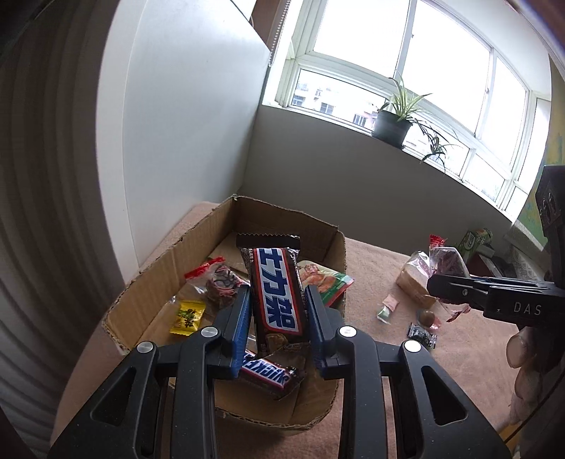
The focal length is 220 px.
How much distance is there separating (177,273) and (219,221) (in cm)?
9.8

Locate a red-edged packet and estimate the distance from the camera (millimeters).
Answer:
(219, 282), 212 millimeters

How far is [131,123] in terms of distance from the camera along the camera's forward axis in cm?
15.7

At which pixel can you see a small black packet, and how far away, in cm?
[422, 335], 23.0 cm

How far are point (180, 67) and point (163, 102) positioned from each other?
5.5cm

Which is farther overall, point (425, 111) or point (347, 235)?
point (425, 111)

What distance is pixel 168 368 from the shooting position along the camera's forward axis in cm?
6.2

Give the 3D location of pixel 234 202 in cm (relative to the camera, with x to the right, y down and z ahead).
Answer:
(-6.5, -4.7, 31.1)

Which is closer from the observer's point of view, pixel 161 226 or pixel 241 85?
pixel 161 226

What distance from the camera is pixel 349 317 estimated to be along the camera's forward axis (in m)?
0.249

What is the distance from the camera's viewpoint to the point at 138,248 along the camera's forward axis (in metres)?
0.239

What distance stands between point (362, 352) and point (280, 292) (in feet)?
0.175

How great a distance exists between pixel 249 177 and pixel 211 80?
0.520 m

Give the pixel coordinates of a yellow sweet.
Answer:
[187, 316]

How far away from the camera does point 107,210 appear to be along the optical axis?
0.155 metres

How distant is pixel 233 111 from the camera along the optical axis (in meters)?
0.448

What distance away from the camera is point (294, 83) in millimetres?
1179

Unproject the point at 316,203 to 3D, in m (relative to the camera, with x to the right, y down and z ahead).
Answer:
(0.146, -0.122, 0.828)

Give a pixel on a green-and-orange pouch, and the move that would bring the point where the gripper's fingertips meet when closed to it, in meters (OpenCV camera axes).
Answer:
[323, 279], offset (0.047, 0.011, 0.087)

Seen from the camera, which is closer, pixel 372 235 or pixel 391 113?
pixel 391 113

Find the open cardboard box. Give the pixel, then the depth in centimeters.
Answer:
(198, 247), 24.5 centimeters

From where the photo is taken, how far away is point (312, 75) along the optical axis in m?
1.165
